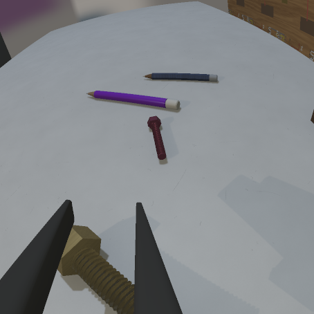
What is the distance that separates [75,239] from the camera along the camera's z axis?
4.74 inches

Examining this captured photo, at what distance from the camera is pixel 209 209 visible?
160 millimetres

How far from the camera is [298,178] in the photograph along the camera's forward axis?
0.543 ft

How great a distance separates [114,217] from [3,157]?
0.625ft

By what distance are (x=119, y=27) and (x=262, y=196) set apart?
30.54 inches

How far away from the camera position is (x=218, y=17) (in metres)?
0.646

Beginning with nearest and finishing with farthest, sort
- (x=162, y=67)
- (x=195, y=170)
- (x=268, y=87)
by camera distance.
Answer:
(x=195, y=170)
(x=268, y=87)
(x=162, y=67)

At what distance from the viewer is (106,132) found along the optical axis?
24.6 centimetres

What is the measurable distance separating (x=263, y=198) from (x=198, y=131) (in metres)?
0.097

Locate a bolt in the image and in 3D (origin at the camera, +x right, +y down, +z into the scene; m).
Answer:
[155,126], at (-0.002, -0.031, 0.224)

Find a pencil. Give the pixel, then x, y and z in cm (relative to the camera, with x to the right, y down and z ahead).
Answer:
[182,77], at (3.9, -11.4, 30.6)

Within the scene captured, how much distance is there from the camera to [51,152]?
23.4cm

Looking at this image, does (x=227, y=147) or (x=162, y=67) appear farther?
(x=162, y=67)

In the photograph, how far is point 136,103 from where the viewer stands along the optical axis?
27.7 cm

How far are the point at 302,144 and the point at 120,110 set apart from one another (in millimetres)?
214

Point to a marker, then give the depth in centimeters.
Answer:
(137, 99), 27.1 centimeters

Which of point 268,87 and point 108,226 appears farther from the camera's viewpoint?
point 268,87

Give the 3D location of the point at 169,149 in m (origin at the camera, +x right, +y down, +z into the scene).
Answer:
(0.012, -0.008, 0.212)

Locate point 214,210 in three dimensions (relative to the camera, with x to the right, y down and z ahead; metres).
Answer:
(0.043, 0.039, 0.159)

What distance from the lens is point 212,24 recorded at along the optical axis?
561 millimetres
